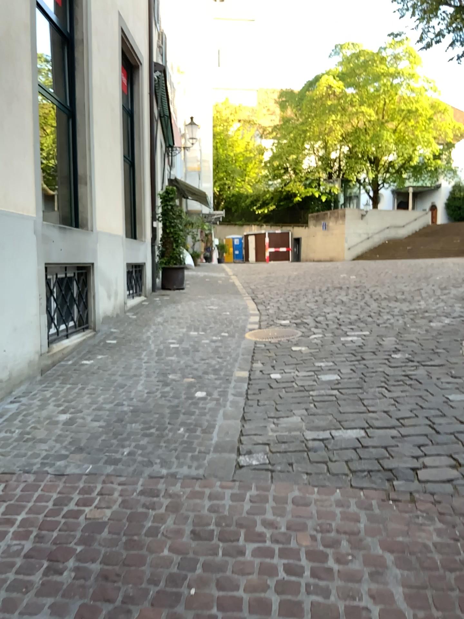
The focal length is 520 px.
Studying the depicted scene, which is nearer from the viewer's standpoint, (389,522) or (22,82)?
(389,522)

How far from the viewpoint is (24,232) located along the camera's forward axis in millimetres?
4250

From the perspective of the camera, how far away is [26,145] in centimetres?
414

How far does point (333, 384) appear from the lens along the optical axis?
4.30 m

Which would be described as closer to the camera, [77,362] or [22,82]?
[22,82]

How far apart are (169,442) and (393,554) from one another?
5.08 feet

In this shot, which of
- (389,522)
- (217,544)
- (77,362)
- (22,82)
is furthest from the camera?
(77,362)

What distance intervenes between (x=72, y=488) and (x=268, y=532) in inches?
42.0

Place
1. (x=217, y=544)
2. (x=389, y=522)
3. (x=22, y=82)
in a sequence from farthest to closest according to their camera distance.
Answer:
(x=22, y=82) > (x=389, y=522) > (x=217, y=544)

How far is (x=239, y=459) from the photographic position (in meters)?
3.03

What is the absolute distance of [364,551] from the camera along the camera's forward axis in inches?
85.0

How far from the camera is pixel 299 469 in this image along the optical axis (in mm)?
2904

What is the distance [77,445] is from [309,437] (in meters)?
1.46

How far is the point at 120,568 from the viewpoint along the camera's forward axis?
207cm

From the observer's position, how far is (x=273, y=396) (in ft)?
13.4

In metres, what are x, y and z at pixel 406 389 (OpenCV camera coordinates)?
(1.40, 0.69, 4.13)

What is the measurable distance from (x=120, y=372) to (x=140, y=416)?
107 cm

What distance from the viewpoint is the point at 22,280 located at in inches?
168

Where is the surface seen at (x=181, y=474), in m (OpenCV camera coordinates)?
(-0.27, 0.94, 2.85)

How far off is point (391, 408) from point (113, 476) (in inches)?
80.4

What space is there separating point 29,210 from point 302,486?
10.1ft

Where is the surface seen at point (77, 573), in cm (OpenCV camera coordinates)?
(-60, 106, 204)
